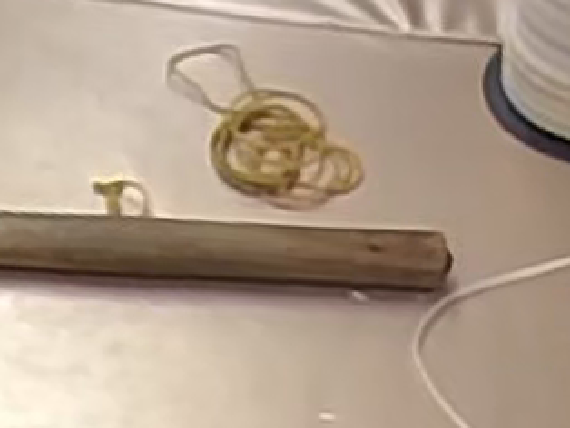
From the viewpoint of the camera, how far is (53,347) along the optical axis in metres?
0.537

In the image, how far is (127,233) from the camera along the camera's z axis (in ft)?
1.834

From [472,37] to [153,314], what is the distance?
238 mm

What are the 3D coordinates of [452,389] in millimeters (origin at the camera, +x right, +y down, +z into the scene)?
(63, 66, 531)

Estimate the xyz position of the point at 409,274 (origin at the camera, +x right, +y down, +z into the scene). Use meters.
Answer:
(0.050, 0.024, 0.560)

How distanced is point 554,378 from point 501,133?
132mm

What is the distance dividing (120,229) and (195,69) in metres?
0.128

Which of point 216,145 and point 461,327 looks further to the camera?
point 216,145

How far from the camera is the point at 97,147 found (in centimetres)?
61.6

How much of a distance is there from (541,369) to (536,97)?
14.0cm

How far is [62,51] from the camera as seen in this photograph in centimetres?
67.5

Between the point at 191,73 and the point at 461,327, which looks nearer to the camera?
the point at 461,327

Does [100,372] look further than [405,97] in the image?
No

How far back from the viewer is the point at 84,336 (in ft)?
1.775

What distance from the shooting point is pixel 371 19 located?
2.292 ft

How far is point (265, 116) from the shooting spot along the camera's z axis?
63.4 centimetres

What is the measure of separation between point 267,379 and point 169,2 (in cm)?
24.4

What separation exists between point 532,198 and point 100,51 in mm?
217

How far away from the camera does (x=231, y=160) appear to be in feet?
2.026

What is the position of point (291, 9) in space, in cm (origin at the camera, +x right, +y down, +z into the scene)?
(0.3, -10.2, 70.2)

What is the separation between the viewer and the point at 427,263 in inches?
21.99
